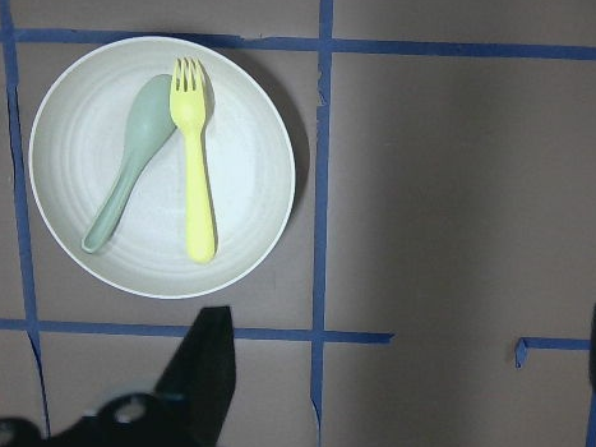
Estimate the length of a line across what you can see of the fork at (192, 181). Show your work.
True size ≈ 15.7 cm
Edge pixels: (184, 57), (198, 261)
Size in the image = √((198 − 184)² + (261 − 57)²) = 204 px
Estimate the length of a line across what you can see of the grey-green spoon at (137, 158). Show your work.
True size ≈ 13.8 cm
Edge pixels: (108, 239), (168, 76)
Size in the image = √((168 − 108)² + (239 − 76)²) = 174 px
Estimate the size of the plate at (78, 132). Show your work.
True size ≈ 19.6 cm
Edge pixels: (29, 167), (294, 167)
Size in the image = 294 − 29 = 265 px
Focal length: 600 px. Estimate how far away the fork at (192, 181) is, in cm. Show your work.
Distance = focal length × true size ÷ size in the image = 600 × 15.7 ÷ 204 = 46.2 cm
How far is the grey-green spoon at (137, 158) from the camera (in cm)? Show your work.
Distance = focal length × true size ÷ size in the image = 600 × 13.8 ÷ 174 = 47.6 cm
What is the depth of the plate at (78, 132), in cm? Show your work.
Distance = focal length × true size ÷ size in the image = 600 × 19.6 ÷ 265 = 44.4 cm
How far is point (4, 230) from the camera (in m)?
0.485
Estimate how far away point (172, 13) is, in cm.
44.7
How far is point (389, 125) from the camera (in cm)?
46.2
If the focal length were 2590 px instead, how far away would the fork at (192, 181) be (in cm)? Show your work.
Distance = focal length × true size ÷ size in the image = 2590 × 15.7 ÷ 204 = 199.3 cm
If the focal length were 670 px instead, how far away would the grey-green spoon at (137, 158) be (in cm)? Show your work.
Distance = focal length × true size ÷ size in the image = 670 × 13.8 ÷ 174 = 53.1 cm
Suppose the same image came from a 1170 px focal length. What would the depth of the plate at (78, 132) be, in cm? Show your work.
Distance = focal length × true size ÷ size in the image = 1170 × 19.6 ÷ 265 = 86.5 cm
